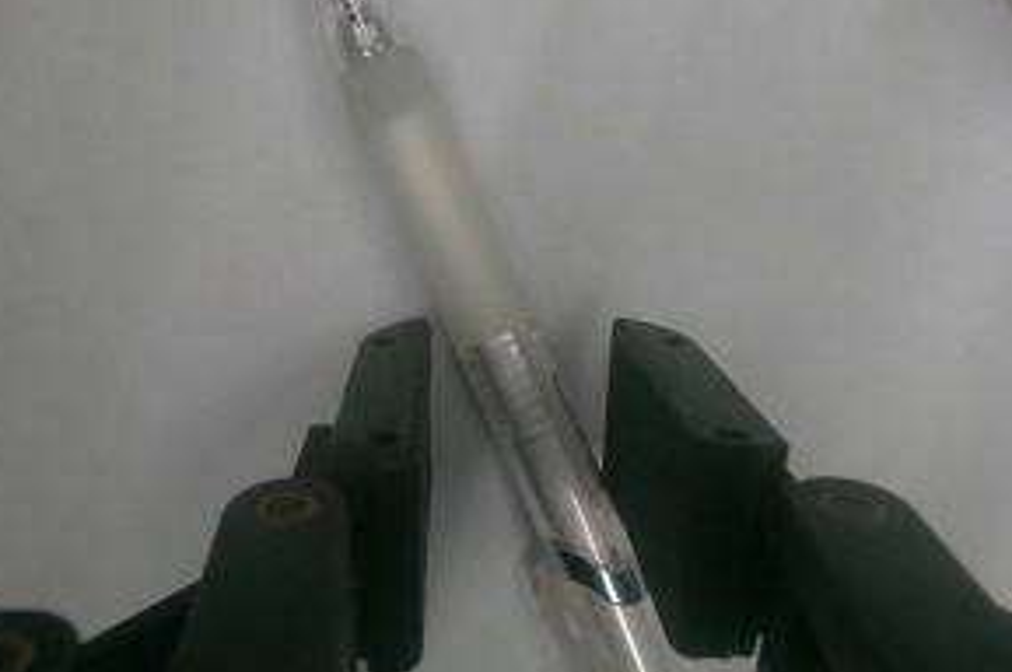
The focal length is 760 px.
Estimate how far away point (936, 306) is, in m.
0.116
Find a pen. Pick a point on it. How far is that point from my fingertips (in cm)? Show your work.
Where the fingertips would meet: at (497, 379), depth ≈ 11.2 cm
Pen: at (590, 582), depth ≈ 11.3 cm
Forward = object depth − fingertip depth = 11.3 − 11.2 = 0.1 cm
Right of the fingertips ≈ 1.4 cm
Down from the fingertips ≈ 3.0 cm
Total distance = √(forward² + right² + down²) = √(0.1² + 1.4² + 3.0²) = 3.3 cm
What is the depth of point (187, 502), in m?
0.110
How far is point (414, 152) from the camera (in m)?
0.104
